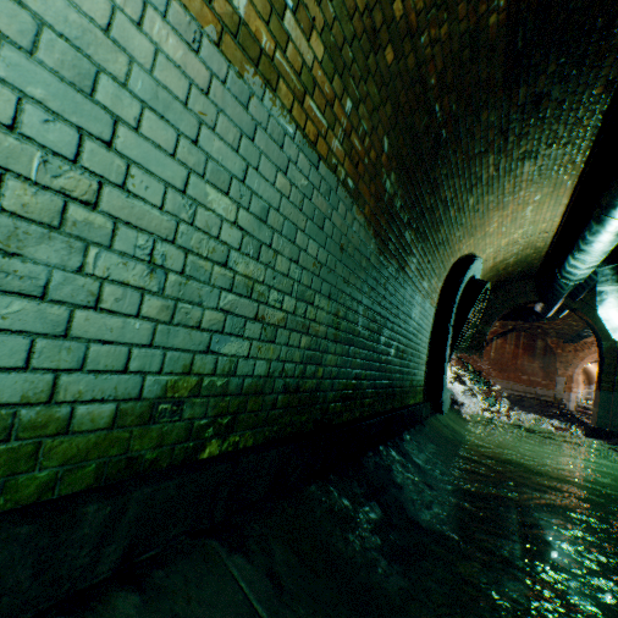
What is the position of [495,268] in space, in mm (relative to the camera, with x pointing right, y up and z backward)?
(4904, 1076, -10717)

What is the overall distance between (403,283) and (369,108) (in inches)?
89.9

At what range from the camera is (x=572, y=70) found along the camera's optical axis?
4.40m

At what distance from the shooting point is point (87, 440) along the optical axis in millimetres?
1145

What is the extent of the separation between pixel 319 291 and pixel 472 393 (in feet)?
40.9

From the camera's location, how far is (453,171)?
4.94m

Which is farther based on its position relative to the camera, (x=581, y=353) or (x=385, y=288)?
(x=581, y=353)

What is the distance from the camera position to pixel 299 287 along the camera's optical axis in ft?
7.51

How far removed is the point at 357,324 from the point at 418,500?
1.49m

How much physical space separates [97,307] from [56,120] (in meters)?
0.50

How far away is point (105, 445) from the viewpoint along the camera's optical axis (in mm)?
1207

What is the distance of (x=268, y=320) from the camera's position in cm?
201

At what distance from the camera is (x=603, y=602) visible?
2.63 metres

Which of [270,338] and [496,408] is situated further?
[496,408]

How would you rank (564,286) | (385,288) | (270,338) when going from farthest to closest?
(564,286) > (385,288) > (270,338)

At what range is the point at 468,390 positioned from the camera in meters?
13.5

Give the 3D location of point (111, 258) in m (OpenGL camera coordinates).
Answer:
(-0.60, 0.15, -1.15)

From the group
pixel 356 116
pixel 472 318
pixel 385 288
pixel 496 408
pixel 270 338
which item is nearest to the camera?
pixel 270 338

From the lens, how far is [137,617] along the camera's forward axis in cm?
105

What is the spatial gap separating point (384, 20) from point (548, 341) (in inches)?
1054

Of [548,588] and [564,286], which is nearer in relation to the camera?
[548,588]

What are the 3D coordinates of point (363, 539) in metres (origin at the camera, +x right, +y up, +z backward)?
(0.30, -1.28, -2.16)

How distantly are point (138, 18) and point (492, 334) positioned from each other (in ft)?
92.1
